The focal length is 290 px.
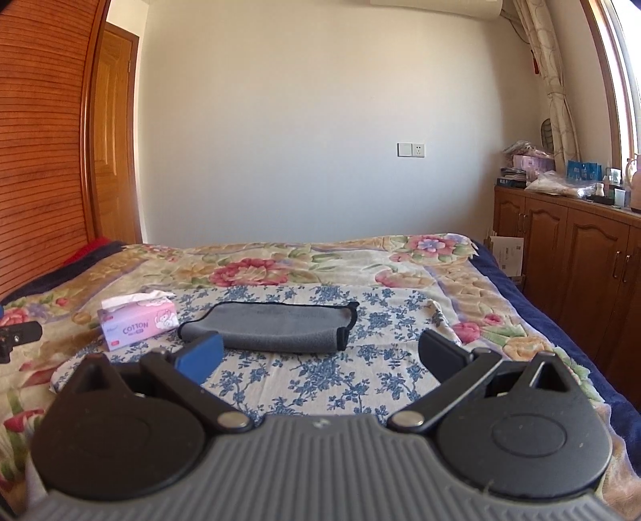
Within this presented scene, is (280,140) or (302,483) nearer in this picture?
(302,483)

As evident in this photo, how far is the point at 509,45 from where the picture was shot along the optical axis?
1327mm

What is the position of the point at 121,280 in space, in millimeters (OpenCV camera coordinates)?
(-633, 56, 777)

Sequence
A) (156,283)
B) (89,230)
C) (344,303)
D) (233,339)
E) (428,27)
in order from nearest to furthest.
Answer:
(233,339) → (344,303) → (156,283) → (89,230) → (428,27)

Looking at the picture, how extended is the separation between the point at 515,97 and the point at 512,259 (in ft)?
3.687

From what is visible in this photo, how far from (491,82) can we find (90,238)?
2.377 metres

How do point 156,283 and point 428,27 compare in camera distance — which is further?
point 428,27

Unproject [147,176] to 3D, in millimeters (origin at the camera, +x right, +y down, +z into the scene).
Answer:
(-1277, -627, 1833)

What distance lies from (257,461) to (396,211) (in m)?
1.837

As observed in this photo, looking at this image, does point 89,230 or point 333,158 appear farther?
point 333,158

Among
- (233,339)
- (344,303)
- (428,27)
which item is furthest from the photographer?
(428,27)

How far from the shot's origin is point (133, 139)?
5.599 feet

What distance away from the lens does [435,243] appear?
1.031 meters

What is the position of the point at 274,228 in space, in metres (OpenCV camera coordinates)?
(-0.306, -0.219, 1.883)

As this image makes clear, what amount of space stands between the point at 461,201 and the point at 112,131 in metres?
2.369

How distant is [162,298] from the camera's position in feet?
1.644

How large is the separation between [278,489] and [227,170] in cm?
195.8

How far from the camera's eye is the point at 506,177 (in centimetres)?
151.6

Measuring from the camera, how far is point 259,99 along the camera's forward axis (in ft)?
5.359

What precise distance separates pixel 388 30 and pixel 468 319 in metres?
1.819

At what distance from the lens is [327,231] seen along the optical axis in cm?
186.0

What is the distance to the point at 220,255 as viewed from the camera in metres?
1.063

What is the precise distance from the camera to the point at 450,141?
5.302ft
